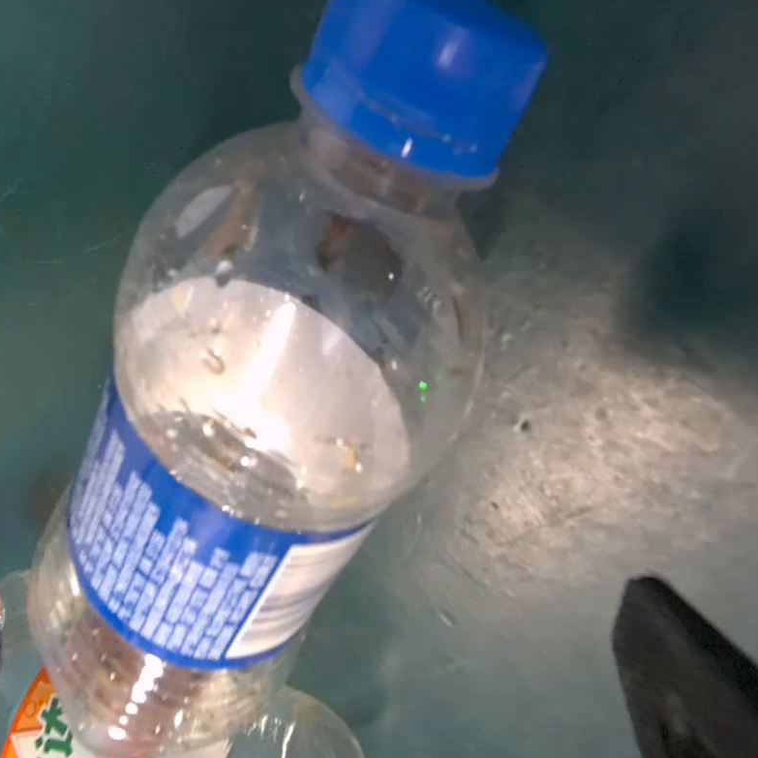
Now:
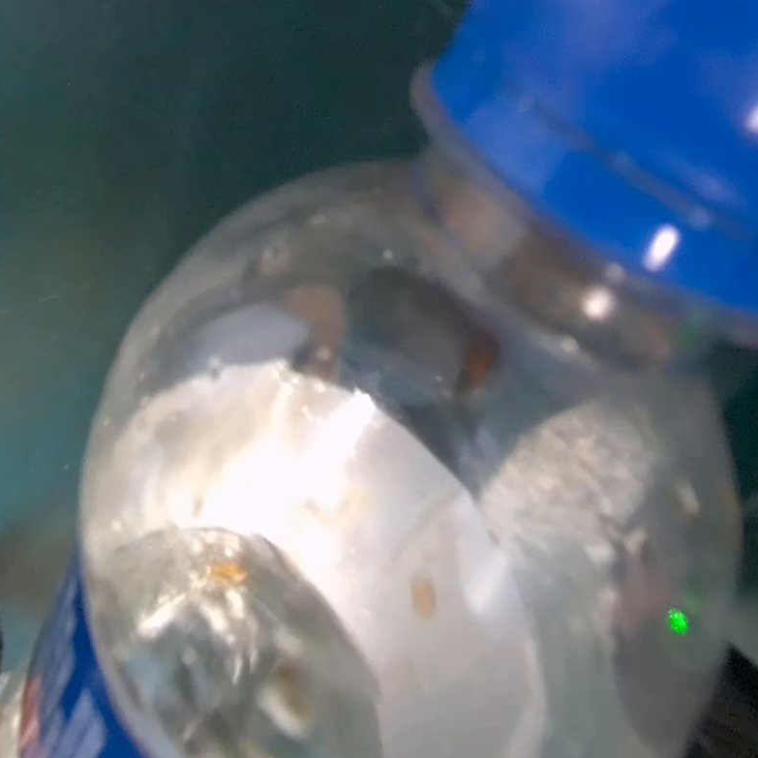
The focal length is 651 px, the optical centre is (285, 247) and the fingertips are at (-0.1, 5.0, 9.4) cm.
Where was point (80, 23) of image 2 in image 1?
[120, 48]
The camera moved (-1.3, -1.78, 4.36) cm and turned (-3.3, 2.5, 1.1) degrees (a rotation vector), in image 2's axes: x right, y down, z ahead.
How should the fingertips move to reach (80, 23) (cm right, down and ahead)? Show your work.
Same point in image 1: (120, 48)
Lens distortion: small, but non-square pixels can throw off triangulation
Estimated depth ≈ 10.3 cm
Right of the camera ≈ -3.2 cm
Down from the camera ≈ -3.3 cm
Offset = (right, down, depth) - fingertips = (-3.2, -3.3, 10.3) - (-0.1, 5.0, 9.4) = (-3.1, -8.3, 0.9) cm
Is that point where the fingertips would close? no
